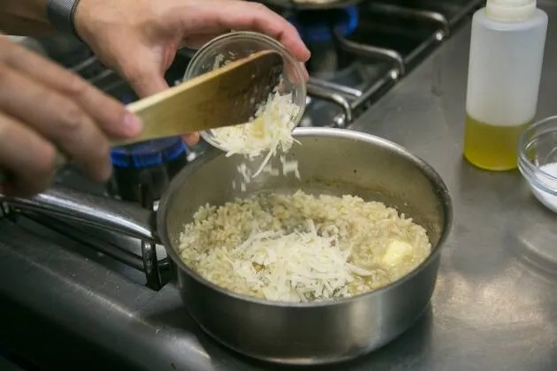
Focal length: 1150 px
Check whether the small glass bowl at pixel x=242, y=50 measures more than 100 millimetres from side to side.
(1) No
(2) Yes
(1)

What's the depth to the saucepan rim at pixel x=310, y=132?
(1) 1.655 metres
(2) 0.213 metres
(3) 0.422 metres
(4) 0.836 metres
(4)

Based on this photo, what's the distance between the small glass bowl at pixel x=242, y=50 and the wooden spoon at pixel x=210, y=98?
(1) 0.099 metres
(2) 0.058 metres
(1)

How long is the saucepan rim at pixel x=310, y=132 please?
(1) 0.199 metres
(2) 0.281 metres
(1)

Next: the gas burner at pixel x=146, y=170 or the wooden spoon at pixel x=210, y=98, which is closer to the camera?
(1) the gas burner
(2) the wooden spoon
(2)

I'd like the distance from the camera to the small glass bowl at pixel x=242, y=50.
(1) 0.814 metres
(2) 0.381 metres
(1)

